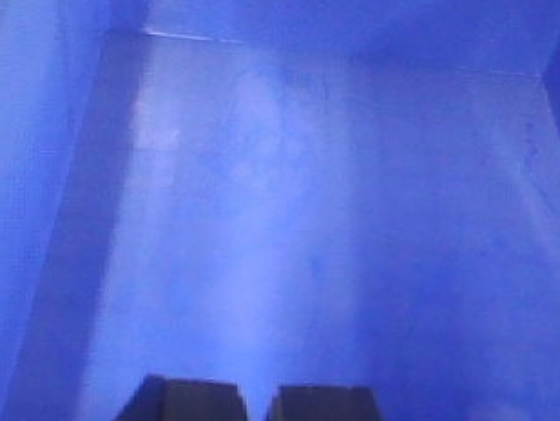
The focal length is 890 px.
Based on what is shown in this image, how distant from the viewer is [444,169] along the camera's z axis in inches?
22.13

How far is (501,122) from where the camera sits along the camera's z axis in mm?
602

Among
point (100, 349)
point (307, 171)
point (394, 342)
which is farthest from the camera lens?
point (307, 171)

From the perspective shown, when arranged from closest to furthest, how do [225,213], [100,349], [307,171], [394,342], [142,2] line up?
1. [100,349]
2. [394,342]
3. [225,213]
4. [307,171]
5. [142,2]

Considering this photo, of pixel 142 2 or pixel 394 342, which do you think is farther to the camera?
pixel 142 2

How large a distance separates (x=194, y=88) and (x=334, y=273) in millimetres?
173

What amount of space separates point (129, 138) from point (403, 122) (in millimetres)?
178

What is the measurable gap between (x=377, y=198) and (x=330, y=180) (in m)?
0.030

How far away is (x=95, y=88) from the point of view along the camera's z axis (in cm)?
57.3

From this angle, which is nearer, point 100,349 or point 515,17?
point 100,349

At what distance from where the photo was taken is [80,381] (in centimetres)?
41.5

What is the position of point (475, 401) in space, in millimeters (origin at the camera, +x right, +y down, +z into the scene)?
(95, 94, 441)

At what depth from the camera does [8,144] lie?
14.95 inches

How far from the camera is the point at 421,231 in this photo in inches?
20.50

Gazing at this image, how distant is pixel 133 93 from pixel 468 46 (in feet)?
0.757

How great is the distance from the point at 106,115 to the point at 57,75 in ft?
0.296

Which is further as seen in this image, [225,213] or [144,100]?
[144,100]

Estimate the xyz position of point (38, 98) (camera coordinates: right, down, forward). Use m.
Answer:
(-0.117, -0.054, 0.431)

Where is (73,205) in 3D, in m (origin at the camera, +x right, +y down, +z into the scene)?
(-0.116, -0.003, 0.497)

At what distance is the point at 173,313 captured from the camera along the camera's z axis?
452 mm

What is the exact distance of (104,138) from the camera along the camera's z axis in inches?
21.26

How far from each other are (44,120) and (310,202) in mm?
163

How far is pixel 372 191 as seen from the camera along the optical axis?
0.539m
